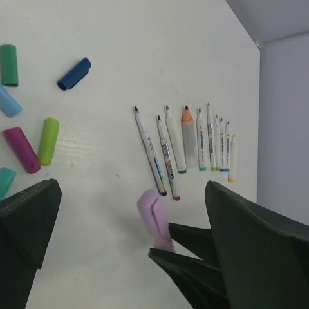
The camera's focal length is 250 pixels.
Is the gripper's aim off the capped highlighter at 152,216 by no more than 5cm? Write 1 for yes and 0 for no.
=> 0
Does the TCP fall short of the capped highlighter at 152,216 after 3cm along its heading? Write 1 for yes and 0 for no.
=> 0
